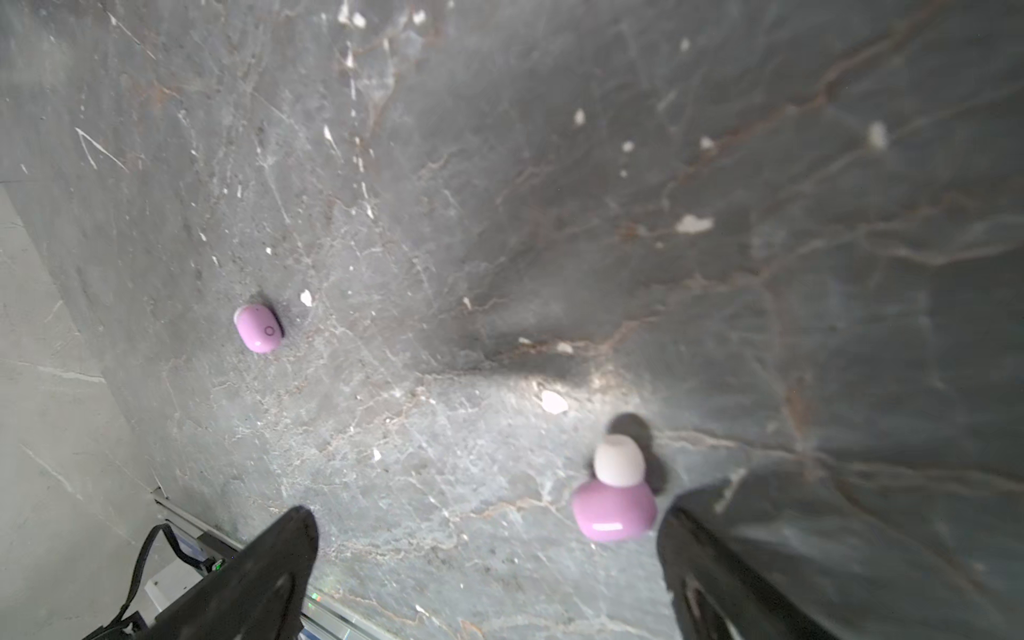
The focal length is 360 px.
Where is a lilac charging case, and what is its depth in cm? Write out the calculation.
Pixel: (257, 325)
Edges: (247, 305), (270, 351)
Size in pixels = sqrt((270 - 247)^2 + (351 - 305)^2) = 51 px
Actual size ≈ 2.3 cm
Distance from the camera = focal length * actual size / size in pixels = 360 * 2.3 / 51 = 16.2 cm
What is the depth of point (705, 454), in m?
0.085
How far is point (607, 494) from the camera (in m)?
0.090
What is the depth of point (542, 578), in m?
0.130
